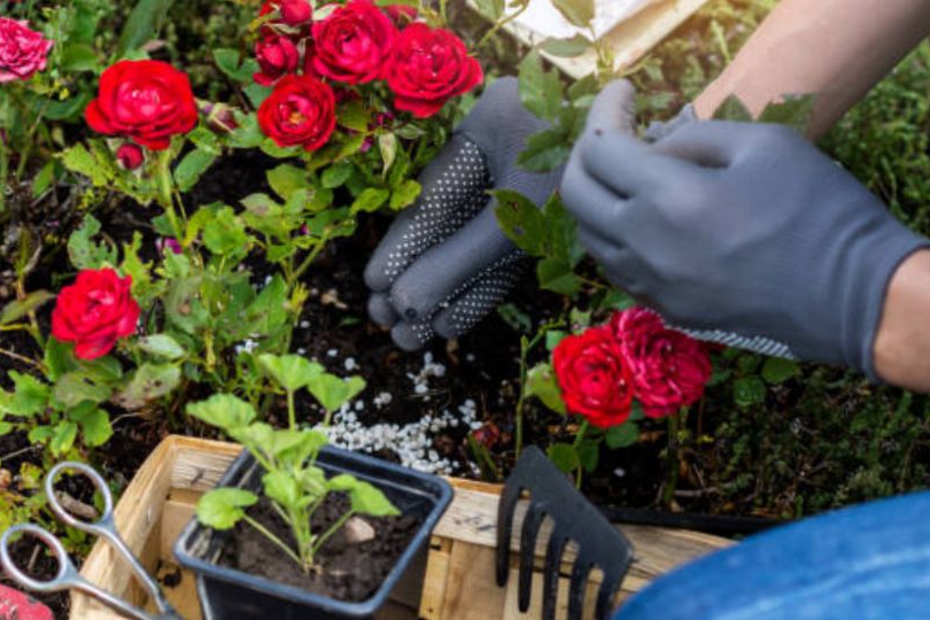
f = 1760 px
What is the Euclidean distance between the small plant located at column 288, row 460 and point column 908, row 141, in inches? 26.9 in
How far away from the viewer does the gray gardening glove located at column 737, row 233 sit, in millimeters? 829 mm
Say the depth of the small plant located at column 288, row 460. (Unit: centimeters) 79.0 cm
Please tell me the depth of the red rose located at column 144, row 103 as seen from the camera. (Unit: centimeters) 86.8 cm
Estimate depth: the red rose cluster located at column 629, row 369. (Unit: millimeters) 832 mm
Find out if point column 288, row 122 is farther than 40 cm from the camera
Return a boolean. true
